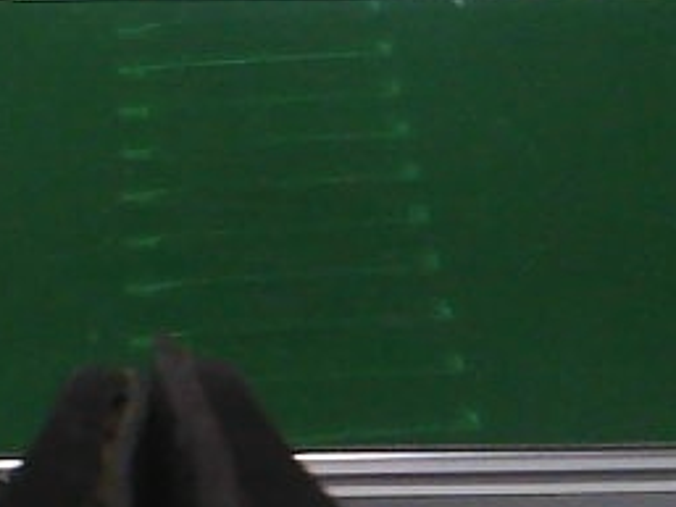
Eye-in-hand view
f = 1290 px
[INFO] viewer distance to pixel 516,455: 12.3 inches
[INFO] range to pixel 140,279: 12.6 inches
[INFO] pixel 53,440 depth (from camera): 3.9 inches
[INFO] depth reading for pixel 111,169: 13.4 inches
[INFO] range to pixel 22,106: 13.7 inches
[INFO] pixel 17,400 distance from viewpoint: 11.7 inches
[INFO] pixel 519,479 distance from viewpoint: 12.5 inches
